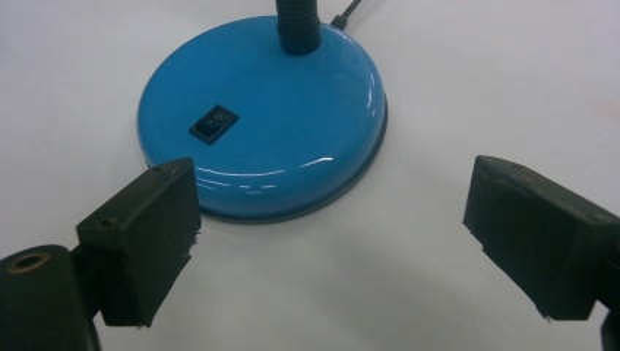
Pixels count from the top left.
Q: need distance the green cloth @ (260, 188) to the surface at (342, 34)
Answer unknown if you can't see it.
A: unknown
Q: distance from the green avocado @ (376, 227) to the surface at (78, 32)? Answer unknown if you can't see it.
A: unknown
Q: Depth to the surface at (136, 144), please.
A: Roughly 18.8 centimetres.
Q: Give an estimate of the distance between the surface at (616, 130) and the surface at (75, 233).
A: About 29.4 centimetres apart.
